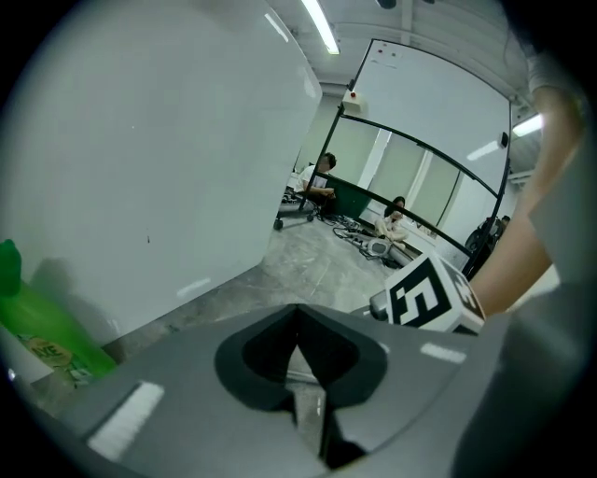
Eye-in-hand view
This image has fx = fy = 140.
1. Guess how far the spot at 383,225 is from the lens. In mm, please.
1651 mm
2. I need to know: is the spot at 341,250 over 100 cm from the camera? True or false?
False
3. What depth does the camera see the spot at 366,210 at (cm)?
231.6 cm
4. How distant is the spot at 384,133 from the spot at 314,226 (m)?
2.479 m
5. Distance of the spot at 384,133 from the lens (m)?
1.936 m
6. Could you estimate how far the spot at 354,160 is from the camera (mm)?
2346 mm
